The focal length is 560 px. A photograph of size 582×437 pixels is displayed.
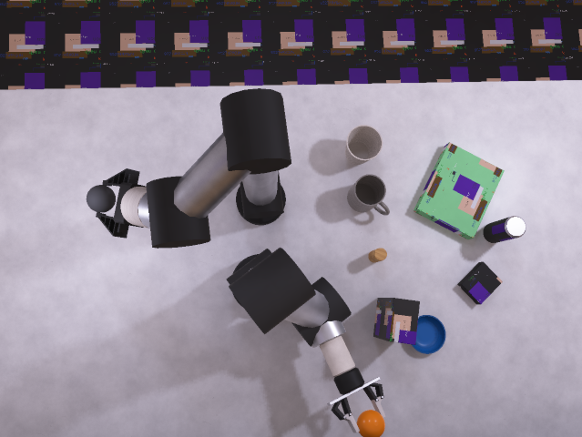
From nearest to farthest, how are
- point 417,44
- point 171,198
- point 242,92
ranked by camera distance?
point 242,92 < point 171,198 < point 417,44

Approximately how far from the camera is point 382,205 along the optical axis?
1.344m

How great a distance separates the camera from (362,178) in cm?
136.4

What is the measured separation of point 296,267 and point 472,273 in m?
0.618

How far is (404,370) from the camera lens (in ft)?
4.525

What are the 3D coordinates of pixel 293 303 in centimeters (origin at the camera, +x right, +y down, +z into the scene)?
(0.5, 15.0, 98.0)

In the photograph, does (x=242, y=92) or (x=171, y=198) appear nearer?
(x=242, y=92)

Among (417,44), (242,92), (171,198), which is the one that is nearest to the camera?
(242,92)

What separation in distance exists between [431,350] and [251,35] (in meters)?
1.657

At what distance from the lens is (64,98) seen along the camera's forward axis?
142.0 centimetres

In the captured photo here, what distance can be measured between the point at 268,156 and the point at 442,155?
0.785 m

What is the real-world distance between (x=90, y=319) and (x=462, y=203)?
0.961 metres

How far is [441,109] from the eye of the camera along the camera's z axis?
1.483 m

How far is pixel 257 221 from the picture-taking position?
4.503 feet

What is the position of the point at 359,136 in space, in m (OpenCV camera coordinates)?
(0.173, -0.209, 1.415)

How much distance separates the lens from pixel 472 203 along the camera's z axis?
1.413 meters

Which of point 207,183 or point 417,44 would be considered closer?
point 207,183

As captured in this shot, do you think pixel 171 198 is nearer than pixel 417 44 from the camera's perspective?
Yes

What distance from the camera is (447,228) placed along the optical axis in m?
1.435

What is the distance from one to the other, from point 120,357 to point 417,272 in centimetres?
76.0

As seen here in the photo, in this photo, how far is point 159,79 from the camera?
241.4 centimetres

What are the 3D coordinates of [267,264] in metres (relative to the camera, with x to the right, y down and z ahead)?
(-0.042, 0.082, 0.988)

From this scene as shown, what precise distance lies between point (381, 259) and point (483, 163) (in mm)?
377
